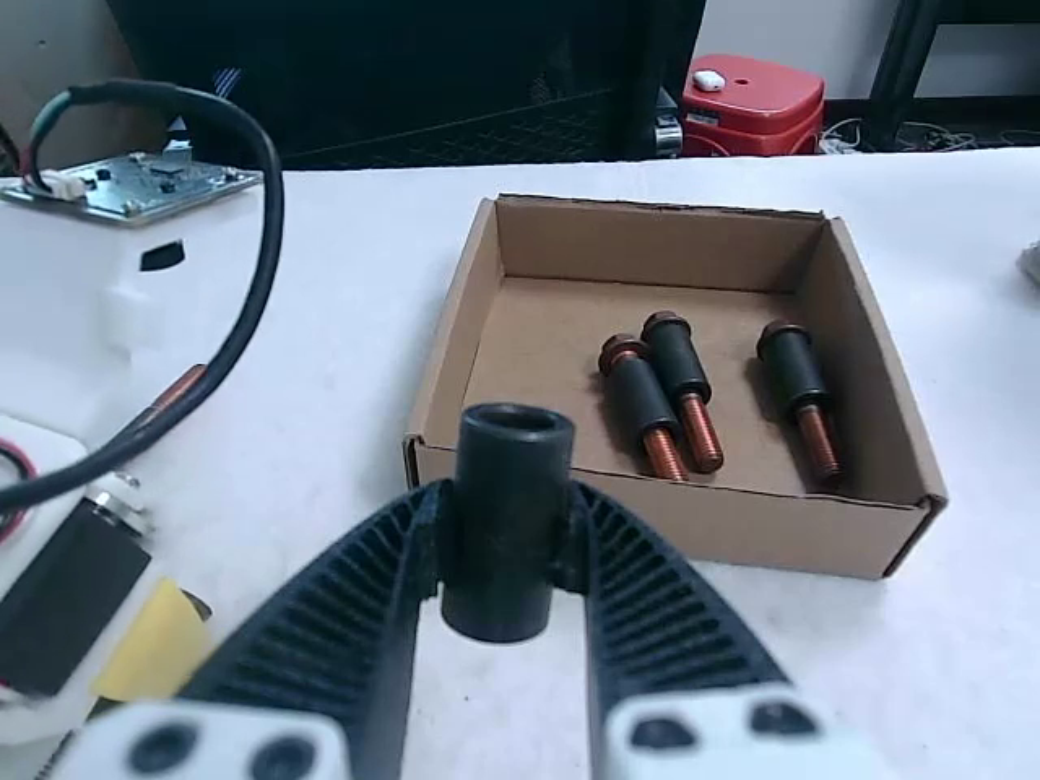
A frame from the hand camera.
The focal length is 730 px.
- the black sleeve at (x=506, y=486) span across: 21 mm
- the black sleeve at (x=506, y=486) depth from viewpoint: 118 mm
- distance camera to the cardboard box at (x=683, y=520): 223 mm
- the black sleeve at (x=506, y=486) size along longest axis: 41 mm
